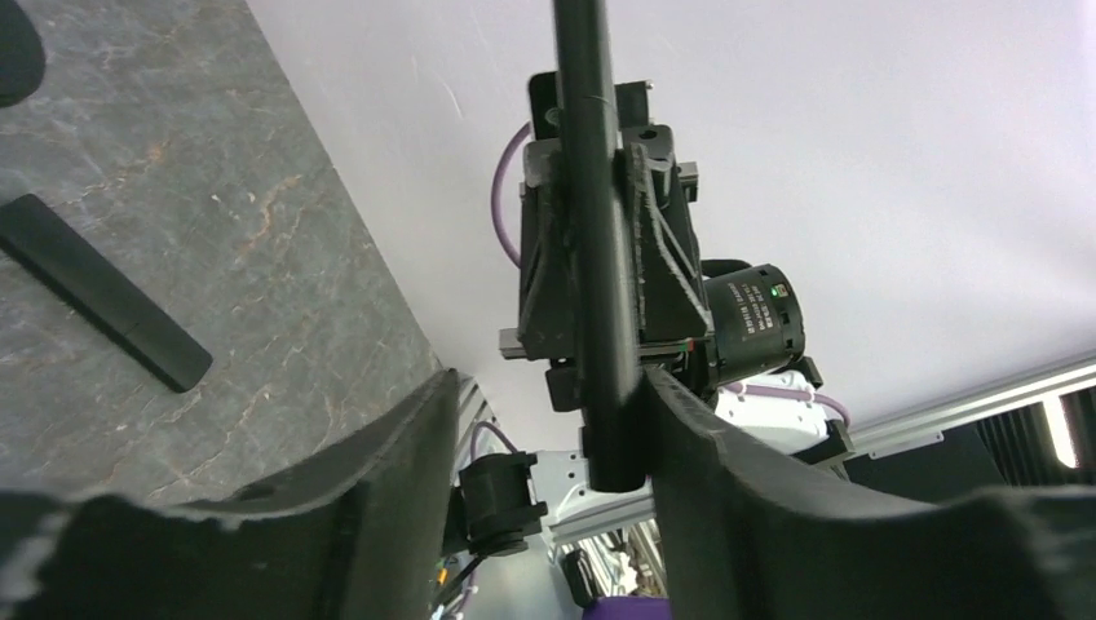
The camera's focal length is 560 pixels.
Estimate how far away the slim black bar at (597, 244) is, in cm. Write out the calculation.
Physical size ≈ 1.2 cm
Opposite edges: (576, 246), (629, 243)
Size in pixels = √((629 - 576)² + (246 - 243)²) = 53 px
Depth = focal length × physical size / size in pixels = 560 × 1.2 / 53 = 12.7 cm
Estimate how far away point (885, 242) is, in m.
0.726
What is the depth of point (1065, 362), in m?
0.737
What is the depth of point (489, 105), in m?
0.737
